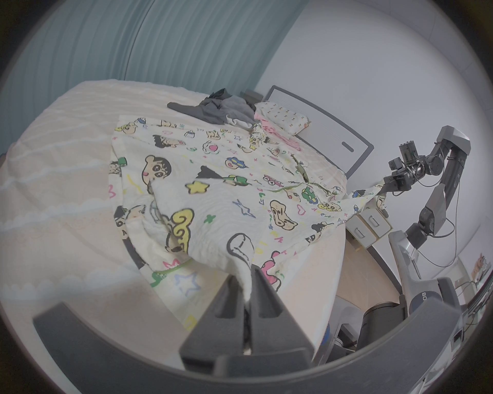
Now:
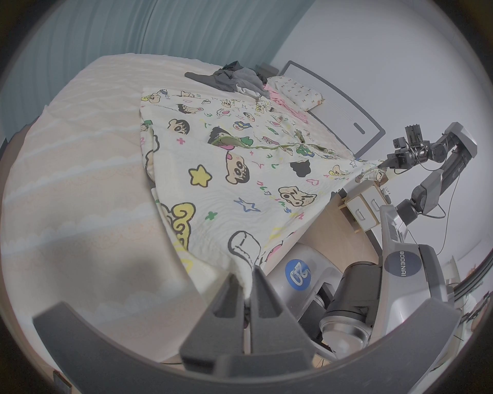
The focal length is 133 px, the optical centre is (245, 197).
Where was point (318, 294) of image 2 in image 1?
[338, 336]
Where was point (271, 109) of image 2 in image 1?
[266, 140]
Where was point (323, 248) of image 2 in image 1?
hidden
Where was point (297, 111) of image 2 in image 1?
[289, 138]
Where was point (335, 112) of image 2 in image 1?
[323, 134]
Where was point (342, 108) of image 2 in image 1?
[329, 129]
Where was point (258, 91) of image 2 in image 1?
[250, 122]
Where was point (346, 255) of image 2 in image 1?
[352, 277]
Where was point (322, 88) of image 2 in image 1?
[307, 111]
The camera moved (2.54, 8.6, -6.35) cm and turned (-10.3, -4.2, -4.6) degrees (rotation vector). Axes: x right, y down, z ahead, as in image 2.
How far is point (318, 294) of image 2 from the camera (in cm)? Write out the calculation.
In image 1: (338, 336)
Lens distortion: too large to triangulate
Estimated depth ≈ 33.8 cm
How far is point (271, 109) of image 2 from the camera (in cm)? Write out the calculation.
In image 1: (266, 140)
Lens distortion: too large to triangulate
Estimated depth ≈ 50.7 cm
